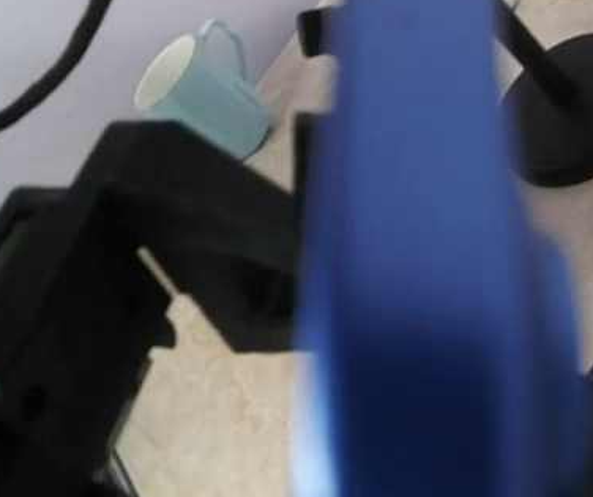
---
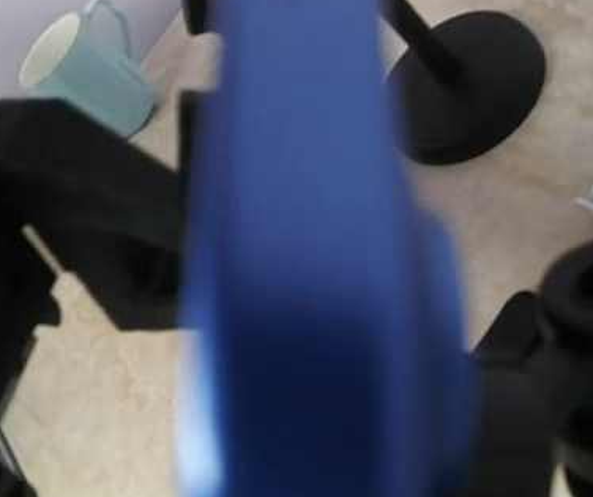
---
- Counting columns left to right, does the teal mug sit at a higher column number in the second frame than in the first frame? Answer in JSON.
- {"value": "no"}
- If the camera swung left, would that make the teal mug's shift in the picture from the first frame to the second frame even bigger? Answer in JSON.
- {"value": "no"}
